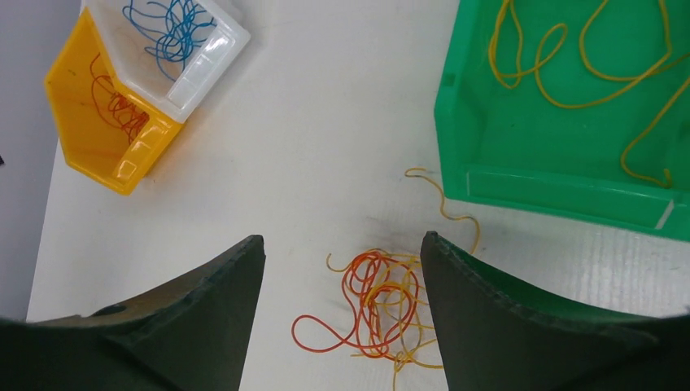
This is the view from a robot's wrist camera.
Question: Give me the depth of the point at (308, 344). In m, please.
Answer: 0.29 metres.

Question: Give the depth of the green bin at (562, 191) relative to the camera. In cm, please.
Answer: 18 centimetres.

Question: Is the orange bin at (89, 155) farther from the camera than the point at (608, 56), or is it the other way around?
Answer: The orange bin at (89, 155).

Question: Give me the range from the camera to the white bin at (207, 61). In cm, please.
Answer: 34 centimetres.

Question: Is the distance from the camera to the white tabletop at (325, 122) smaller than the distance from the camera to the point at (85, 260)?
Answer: Yes.

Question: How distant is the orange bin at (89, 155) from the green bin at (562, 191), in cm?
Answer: 46 centimetres.

